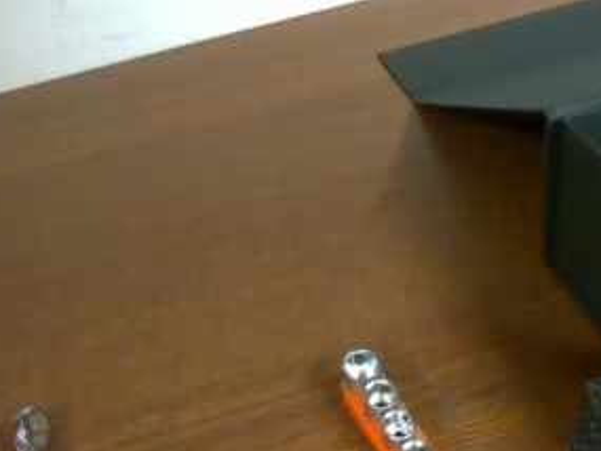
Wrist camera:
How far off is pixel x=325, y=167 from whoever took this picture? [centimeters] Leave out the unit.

42.6

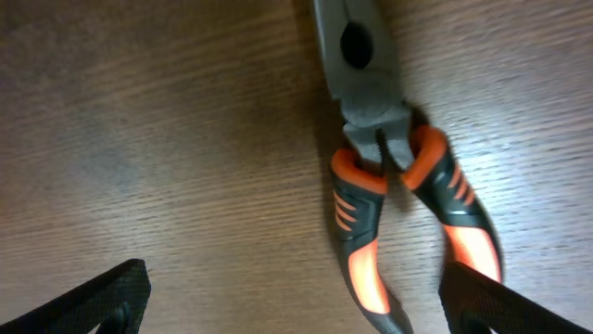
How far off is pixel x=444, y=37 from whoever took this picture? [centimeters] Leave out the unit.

8.3

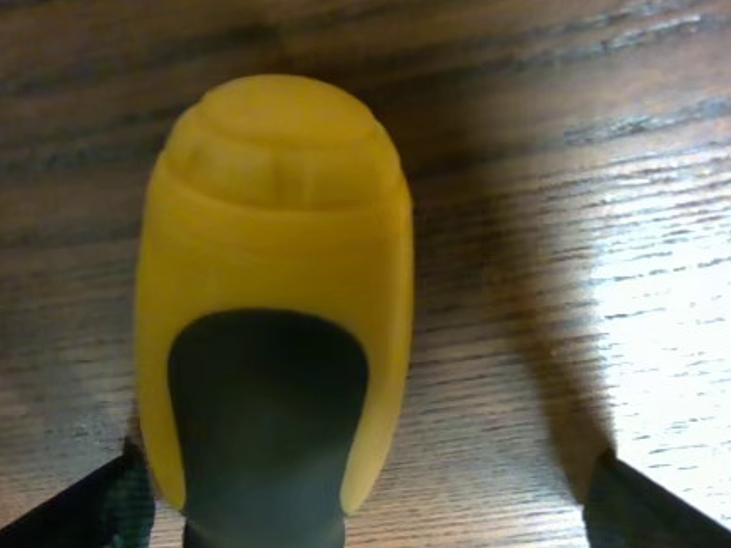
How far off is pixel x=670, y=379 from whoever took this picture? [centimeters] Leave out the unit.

8.5

